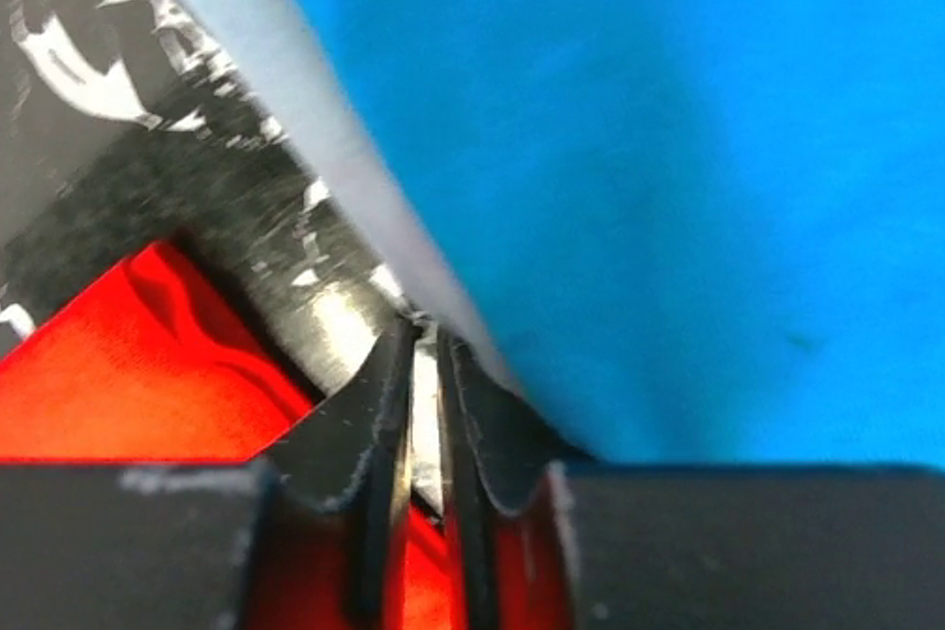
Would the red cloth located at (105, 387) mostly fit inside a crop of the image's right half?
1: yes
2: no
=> 2
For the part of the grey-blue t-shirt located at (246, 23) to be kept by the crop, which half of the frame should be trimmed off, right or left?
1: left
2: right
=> 2
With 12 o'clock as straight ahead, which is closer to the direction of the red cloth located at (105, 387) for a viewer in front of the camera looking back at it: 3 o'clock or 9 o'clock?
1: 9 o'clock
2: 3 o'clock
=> 2
